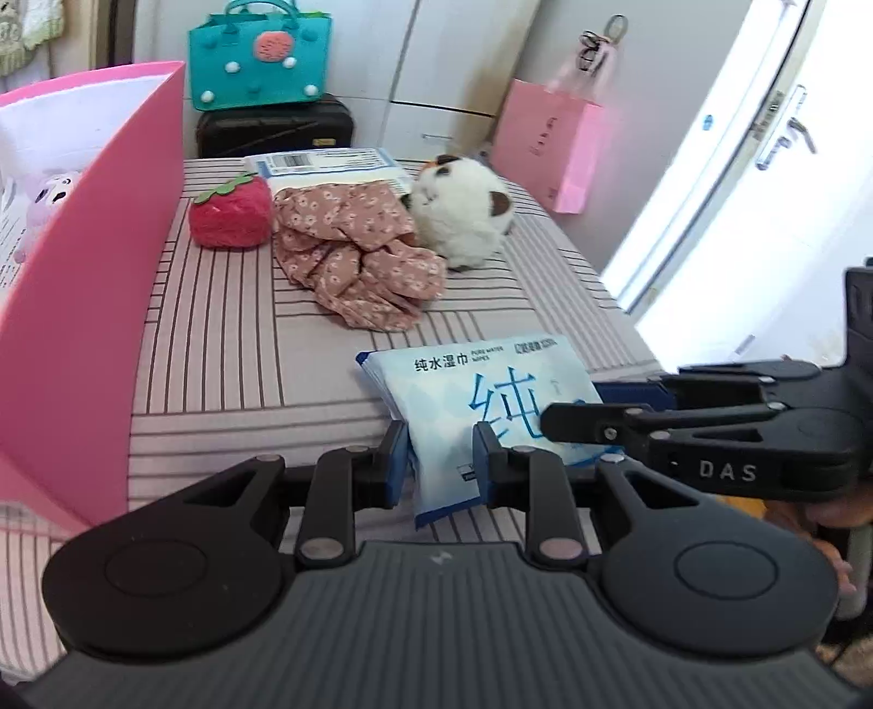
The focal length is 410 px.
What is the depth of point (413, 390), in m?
0.17
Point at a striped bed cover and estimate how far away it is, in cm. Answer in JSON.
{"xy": [219, 338], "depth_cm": 19.2}
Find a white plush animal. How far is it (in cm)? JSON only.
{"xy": [464, 210], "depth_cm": 24.3}
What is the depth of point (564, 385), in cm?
19.8
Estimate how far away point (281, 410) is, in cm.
17.9
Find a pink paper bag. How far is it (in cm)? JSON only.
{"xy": [551, 145], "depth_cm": 78.8}
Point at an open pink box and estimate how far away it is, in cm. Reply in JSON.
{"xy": [93, 273], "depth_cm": 10.6}
